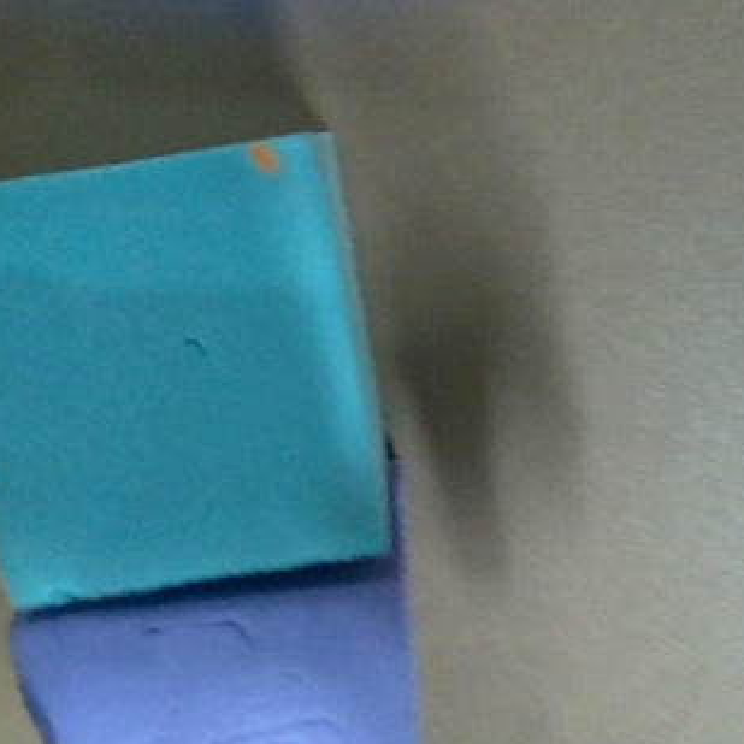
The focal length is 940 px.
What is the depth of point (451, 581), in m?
0.205
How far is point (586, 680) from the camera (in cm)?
21.0
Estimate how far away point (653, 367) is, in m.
0.187
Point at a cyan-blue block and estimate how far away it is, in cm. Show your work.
Location: (145, 338)
Edge pixels: (110, 167), (176, 583)
Span in the image = √((176 - 110)² + (583 - 167)²) = 421 px
Real span ≈ 6.1 cm
Depth = focal length × real span / span in the image = 940 × 6.1 / 421 = 13.6 cm
